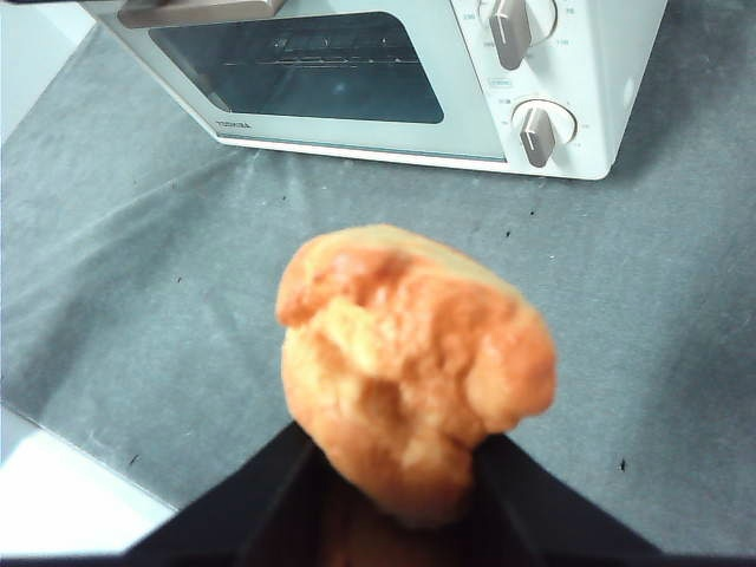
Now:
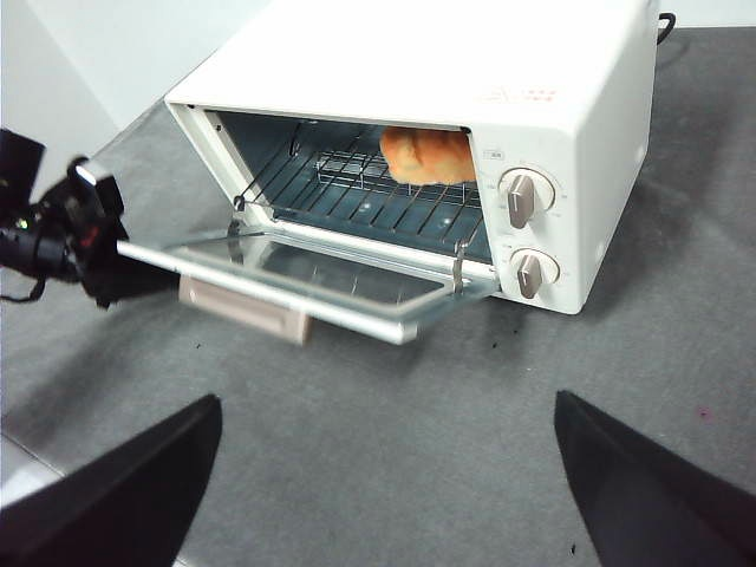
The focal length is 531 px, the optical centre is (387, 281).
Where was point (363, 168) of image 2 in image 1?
[330, 39]
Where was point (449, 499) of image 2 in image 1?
hidden
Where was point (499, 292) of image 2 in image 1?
[503, 165]
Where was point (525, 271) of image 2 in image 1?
[530, 130]
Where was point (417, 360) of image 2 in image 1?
hidden
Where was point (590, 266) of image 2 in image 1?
[616, 112]
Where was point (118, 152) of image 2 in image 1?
[71, 80]
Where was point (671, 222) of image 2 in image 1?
[720, 42]
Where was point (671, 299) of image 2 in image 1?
[727, 141]
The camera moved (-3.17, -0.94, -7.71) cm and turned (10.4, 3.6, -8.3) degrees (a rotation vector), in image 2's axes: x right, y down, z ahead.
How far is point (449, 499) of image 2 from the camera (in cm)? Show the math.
In image 1: hidden, so can't triangulate
Depth by eye ≈ 38.5 cm
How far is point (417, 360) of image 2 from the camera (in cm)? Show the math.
In image 1: hidden, so can't triangulate
Depth by eye ≈ 46.8 cm
